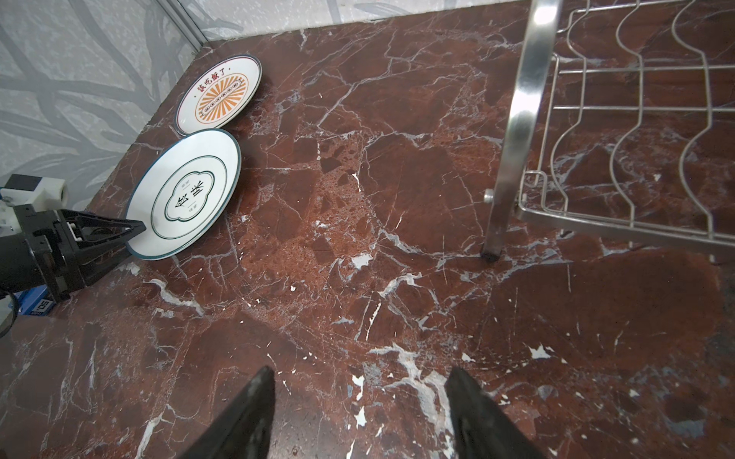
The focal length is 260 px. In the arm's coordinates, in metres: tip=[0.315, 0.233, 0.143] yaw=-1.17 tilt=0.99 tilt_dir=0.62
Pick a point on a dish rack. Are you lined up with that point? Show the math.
Dish rack: at (521, 119)
Going straight down, the gripper lands at: (409, 377)
Offset right in the picture ≈ 0.080 m
Offset up in the picture ≈ 0.096 m
Picture right, in the arm's axes = (cos(yaw), sin(yaw)) = (cos(-1.17), sin(-1.17)) = (0.390, -0.921)
Picture up, in the arm's axes = (-sin(yaw), cos(yaw)) = (0.921, 0.390)
Move = offset right · picture right + offset up · picture up = 0.080 · (0.390, -0.921) + 0.096 · (0.921, 0.390) = (0.120, -0.036) m
Goal = tip + move = (0.315, 0.233) + (0.120, -0.036) = (0.435, 0.197) m
Distance to move = √(0.120² + (-0.036)²) = 0.125 m
Lined up (within 0.02 m)? 0.125 ≥ 0.02, so no
